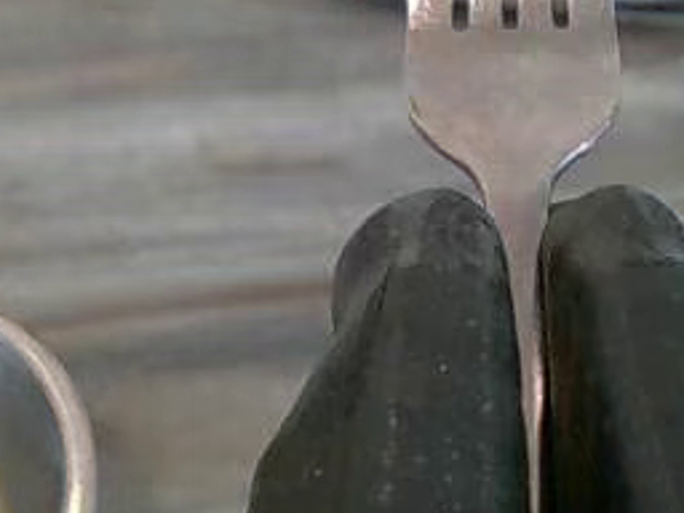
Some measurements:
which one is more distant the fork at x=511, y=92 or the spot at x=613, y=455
fork at x=511, y=92
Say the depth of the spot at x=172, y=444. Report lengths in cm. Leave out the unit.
24.9
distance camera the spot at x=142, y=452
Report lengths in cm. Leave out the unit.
24.7
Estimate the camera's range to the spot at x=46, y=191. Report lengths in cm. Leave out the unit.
34.7
